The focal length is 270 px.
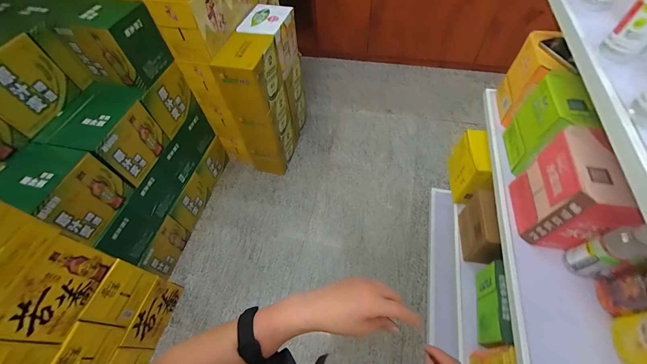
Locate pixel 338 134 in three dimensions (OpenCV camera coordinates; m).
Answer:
(0.109, -0.352, 2.026)

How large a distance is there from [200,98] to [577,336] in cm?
168.3

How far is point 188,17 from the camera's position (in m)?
1.12

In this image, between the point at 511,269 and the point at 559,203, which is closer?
the point at 559,203

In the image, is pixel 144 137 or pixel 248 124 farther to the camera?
pixel 248 124

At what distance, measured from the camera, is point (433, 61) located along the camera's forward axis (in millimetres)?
2384

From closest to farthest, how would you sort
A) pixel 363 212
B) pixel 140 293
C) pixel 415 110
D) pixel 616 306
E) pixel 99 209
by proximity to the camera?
pixel 616 306, pixel 99 209, pixel 140 293, pixel 363 212, pixel 415 110

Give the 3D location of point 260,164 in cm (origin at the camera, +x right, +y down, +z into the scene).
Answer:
(-41.4, -11.5, 179.1)

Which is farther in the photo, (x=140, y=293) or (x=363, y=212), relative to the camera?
(x=363, y=212)

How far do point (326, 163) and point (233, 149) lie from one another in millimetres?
629

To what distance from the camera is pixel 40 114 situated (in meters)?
0.99

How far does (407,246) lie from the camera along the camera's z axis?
1555mm

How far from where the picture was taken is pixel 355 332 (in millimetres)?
347

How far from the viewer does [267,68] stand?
4.312ft

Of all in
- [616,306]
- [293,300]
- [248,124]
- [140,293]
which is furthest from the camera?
[248,124]

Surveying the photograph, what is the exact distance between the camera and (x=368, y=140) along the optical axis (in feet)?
6.52

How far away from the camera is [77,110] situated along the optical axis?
1.05 m

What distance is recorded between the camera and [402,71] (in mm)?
2414

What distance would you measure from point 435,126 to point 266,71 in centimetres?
134.7

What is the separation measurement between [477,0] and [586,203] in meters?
2.06

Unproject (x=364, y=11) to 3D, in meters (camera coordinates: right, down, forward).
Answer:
(0.329, -1.358, 2.168)

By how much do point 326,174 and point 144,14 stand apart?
1.22m

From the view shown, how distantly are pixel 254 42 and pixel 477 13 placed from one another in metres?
1.77
